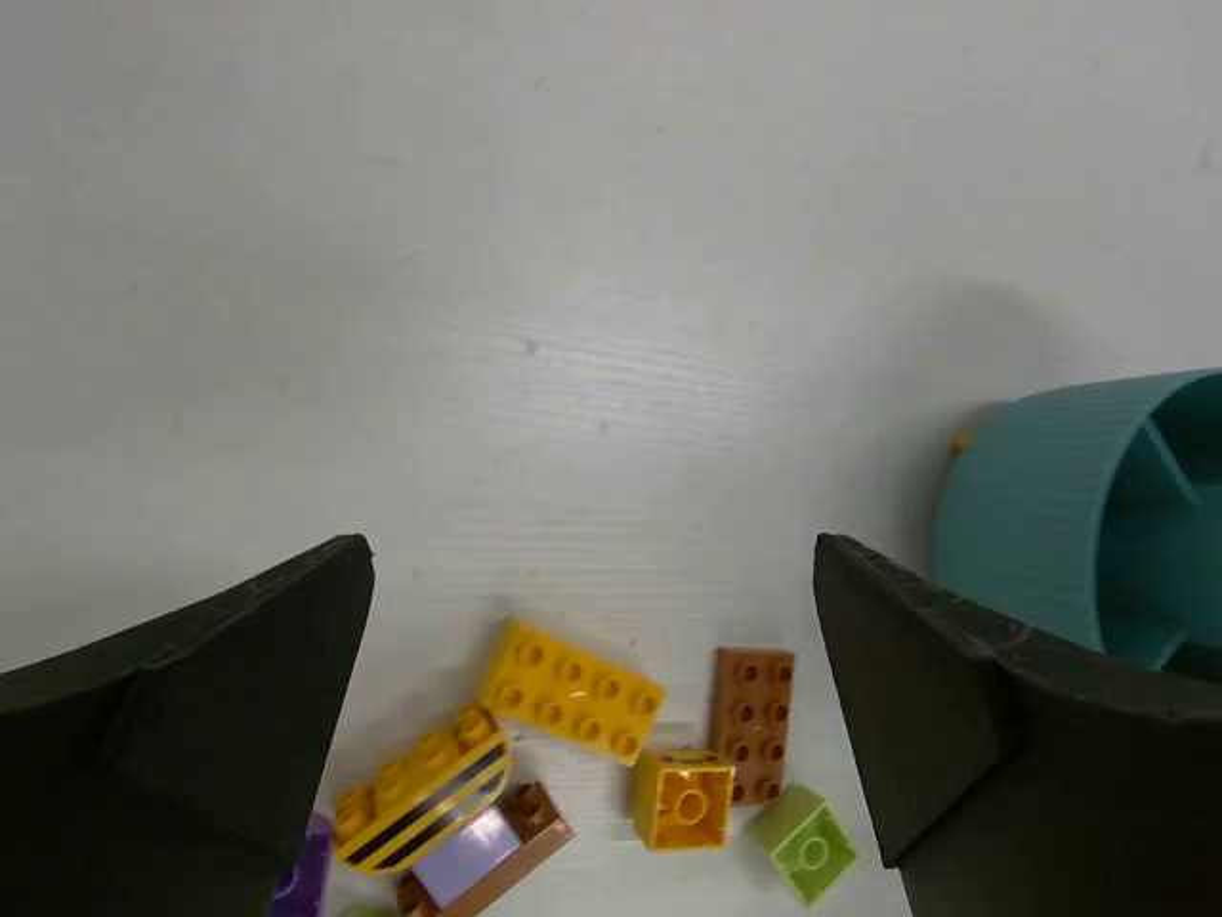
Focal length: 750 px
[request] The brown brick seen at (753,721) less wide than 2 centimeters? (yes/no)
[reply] no
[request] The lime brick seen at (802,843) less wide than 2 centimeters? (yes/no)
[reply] no
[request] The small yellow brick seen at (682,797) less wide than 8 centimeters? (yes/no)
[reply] yes
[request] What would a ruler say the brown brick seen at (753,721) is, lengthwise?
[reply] My estimate is 6.4 centimeters.
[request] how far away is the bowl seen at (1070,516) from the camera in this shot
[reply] Somewhere near 26.5 centimeters.
